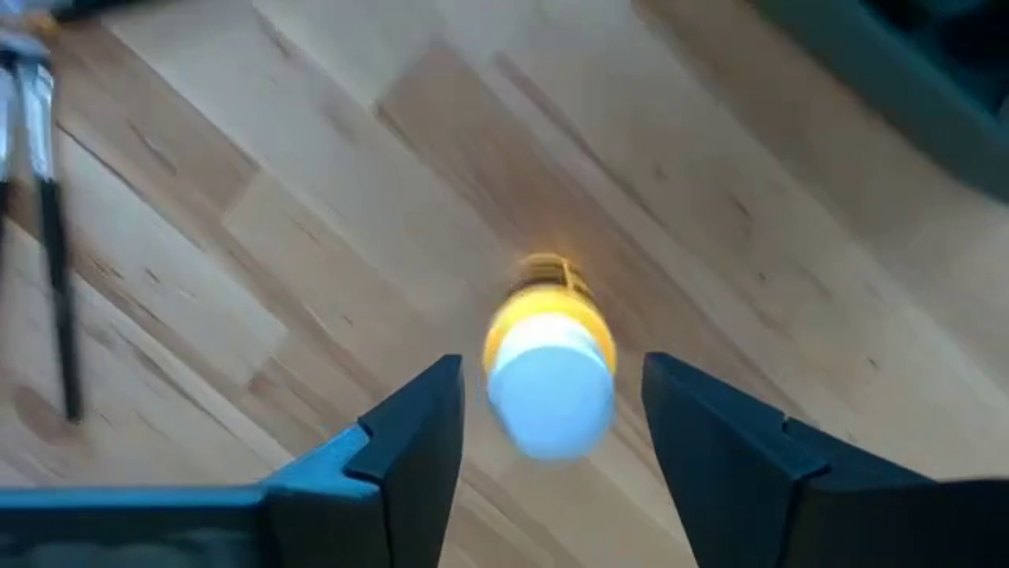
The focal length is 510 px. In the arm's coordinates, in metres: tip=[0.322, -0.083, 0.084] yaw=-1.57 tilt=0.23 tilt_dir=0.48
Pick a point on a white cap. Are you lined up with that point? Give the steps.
White cap: at (552, 379)
Where the gripper would land: (564, 370)
Gap right in the image ≈ -0.002 m
Gap up in the image ≈ -0.001 m
Image right, in the arm's axes = (cos(yaw), sin(yaw)) = (cos(-1.57), sin(-1.57)) = (0.001, -1.000)
Image up, in the arm's axes = (-sin(yaw), cos(yaw)) = (1.000, 0.001)
Move = gap right × image right + gap up × image up = -0.002 × (0.001, -1.000) + (-0.001) × (1.000, 0.001) = (-0.001, 0.002) m
Target = tip + move = (0.322, -0.083) + (-0.001, 0.002) = (0.321, -0.081) m
Length of the move = √((-0.001)² + 0.002²) = 0.002 m
Lined up (within 0.02 m)? 0.002 < 0.02, so yes
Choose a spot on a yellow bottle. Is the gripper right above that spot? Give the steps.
Yellow bottle: at (547, 347)
Where the gripper would land: (564, 370)
Gap right in the image ≈ -0.003 m
Gap up in the image ≈ 0.006 m
Image right, in the arm's axes = (cos(yaw), sin(yaw)) = (cos(-1.57), sin(-1.57)) = (0.001, -1.000)
Image up, in the arm's axes = (-sin(yaw), cos(yaw)) = (1.000, 0.001)
Move = gap right × image right + gap up × image up = -0.003 × (0.001, -1.000) + 0.006 × (1.000, 0.001) = (0.006, 0.003) m
Target = tip + move = (0.322, -0.083) + (0.006, 0.003) = (0.328, -0.080) m
Length of the move = √(0.006² + 0.003²) = 0.007 m
Lined up (within 0.02 m)? 0.007 < 0.02, so yes
